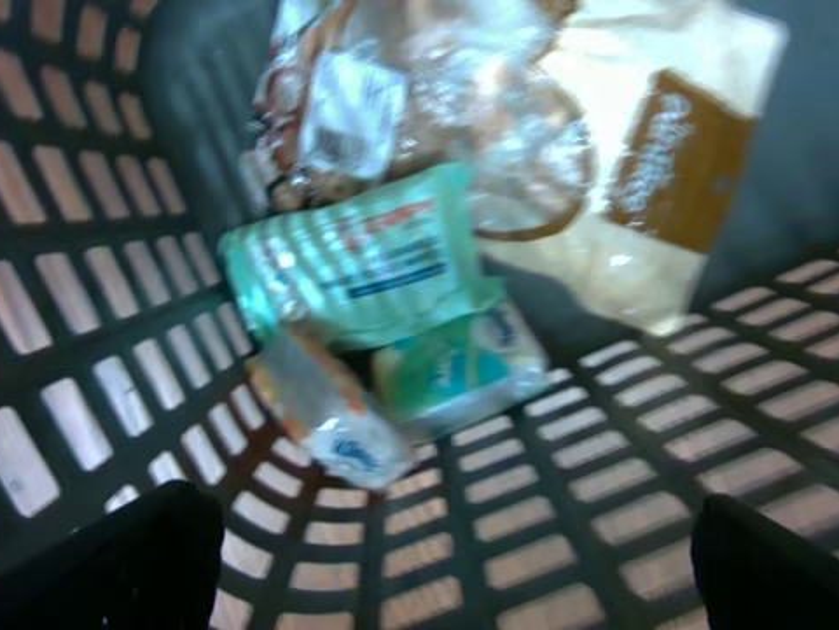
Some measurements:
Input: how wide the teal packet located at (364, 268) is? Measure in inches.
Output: 2.7in
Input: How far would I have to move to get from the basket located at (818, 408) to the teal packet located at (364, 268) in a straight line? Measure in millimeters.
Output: 185mm
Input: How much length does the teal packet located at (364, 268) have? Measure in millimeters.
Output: 116mm
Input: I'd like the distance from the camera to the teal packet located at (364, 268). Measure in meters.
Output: 0.260m
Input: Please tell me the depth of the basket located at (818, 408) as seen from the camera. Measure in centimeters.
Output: 18.9cm
